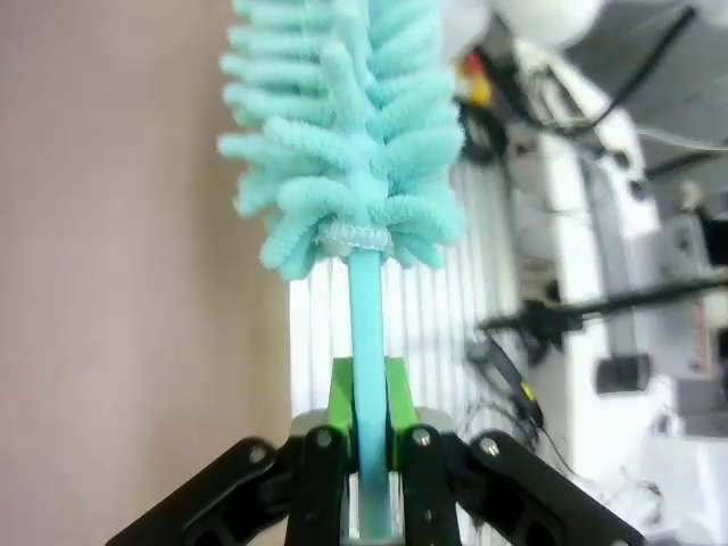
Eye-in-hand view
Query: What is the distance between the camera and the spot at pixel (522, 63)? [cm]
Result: 74.8
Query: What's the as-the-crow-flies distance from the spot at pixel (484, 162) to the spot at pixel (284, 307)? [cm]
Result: 55.9
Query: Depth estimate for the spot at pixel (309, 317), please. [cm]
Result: 49.6
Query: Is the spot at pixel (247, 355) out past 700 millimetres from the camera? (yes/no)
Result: no
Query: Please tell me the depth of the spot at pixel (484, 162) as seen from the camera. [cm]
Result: 75.9
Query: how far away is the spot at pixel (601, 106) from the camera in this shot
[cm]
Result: 92.8
